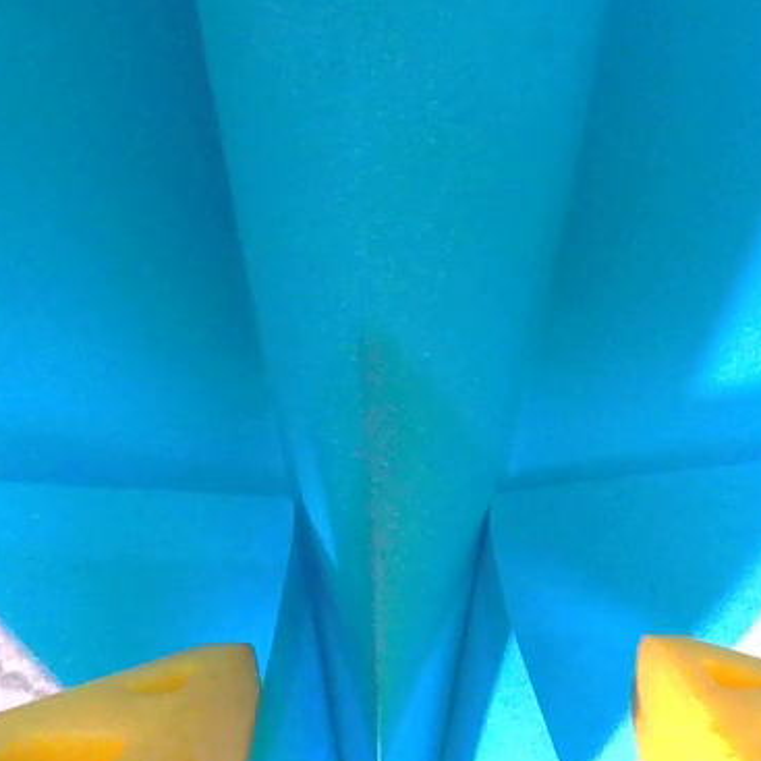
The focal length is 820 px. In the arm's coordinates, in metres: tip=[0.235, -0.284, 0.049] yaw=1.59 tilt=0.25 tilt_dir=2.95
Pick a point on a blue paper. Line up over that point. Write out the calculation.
Blue paper: pixel (583, 334)
Going straight down, the gripper lands at: (439, 656)
Error right in the picture ≈ 0.018 m
Error up in the picture ≈ 0.039 m
Picture right, in the arm's axes = (cos(yaw), sin(yaw)) = (cos(1.59), sin(1.59)) = (-0.019, 1.000)
Picture up, in the arm's axes = (-sin(yaw), cos(yaw)) = (-1.000, -0.019)
Move = error right · picture right + error up · picture up = 0.018 · (-0.019, 1.000) + 0.039 · (-1.000, -0.019) = (-0.039, 0.017) m
New position = tip + move = (0.235, -0.284) + (-0.039, 0.017) = (0.196, -0.267) m
Length of the move = √((-0.039)² + 0.017²) = 0.043 m
Already lined up (within 0.02 m)? 0.043 ≥ 0.02, so no
